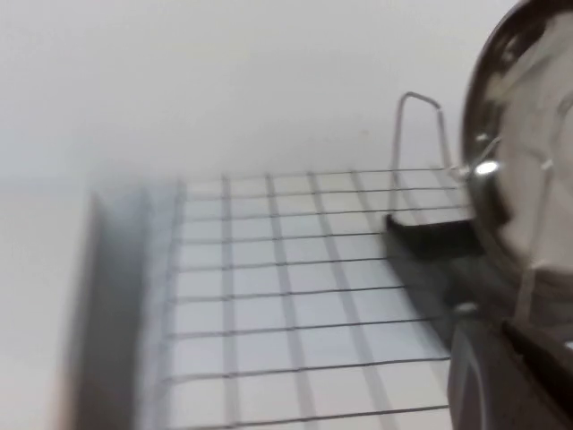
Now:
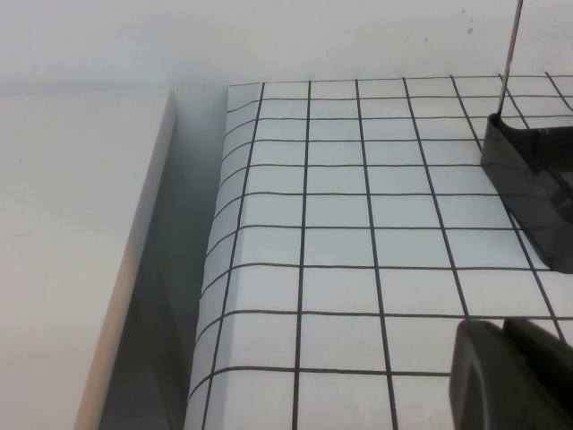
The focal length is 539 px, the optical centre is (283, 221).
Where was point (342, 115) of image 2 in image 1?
[256, 212]
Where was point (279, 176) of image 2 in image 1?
[201, 280]
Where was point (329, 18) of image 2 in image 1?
[239, 124]
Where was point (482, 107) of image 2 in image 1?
[380, 201]
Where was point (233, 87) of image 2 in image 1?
[152, 188]
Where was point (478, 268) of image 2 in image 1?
[388, 362]
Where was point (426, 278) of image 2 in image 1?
[344, 376]
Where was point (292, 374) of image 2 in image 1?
out of view
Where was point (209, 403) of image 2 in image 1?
out of view
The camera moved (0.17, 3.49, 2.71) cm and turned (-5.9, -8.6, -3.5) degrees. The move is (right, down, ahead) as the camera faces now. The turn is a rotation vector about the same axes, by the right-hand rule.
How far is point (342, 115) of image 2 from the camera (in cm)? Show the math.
Same point in image 1: (256, 212)
Lens distortion: small
Without the rotation = (256, 212) rotated by (5.9, 8.6, 3.5) degrees = (340, 157)
Disparity in y = 157 - 115 = 42 px
Pixels from centre = 157 - 221 = -64 px
Depth = (focal length × move down - pixels from centre × move ahead) / disparity = (539 × 3.49 - (-64) × 2.71) / 42 = (1881.11 - (-173.44)) / 42 = 2054.55 / 42 = 48.9 cm
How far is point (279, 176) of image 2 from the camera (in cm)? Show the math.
Same point in image 1: (201, 280)
Lens distortion: small
Without the rotation = (201, 280) rotated by (5.9, 8.6, 3.5) degrees = (281, 221)
Disparity in y = 221 - 176 = 45 px
Pixels from centre = 221 - 221 = 0 px
Depth = (focal length × move down - pixels from centre × move ahead) / disparity = (539 × 3.49 - 0 × 2.71) / 45 = (1881.11 - 0) / 45 = 1881.11 / 45 = 41.8 cm
